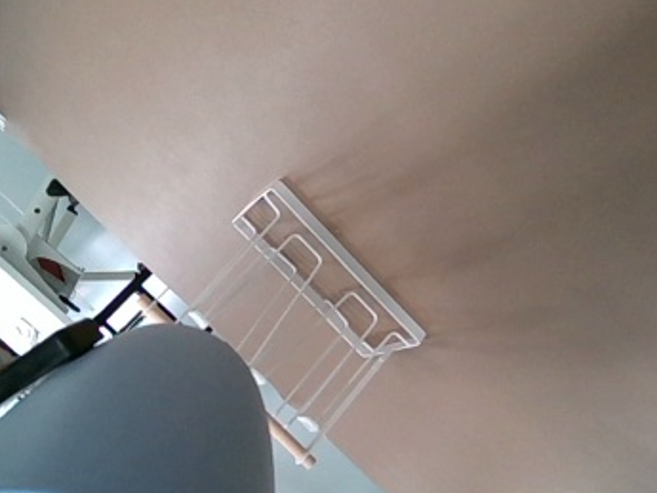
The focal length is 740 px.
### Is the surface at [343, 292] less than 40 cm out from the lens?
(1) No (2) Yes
1

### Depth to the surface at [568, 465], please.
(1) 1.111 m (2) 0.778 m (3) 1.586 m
2

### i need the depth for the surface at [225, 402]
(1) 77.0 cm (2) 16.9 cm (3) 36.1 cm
2

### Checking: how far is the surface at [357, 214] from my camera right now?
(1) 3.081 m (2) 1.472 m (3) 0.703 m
3

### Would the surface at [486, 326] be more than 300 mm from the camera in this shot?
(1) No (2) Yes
2

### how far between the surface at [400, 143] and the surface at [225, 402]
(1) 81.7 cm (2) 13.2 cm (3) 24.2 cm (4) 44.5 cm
4

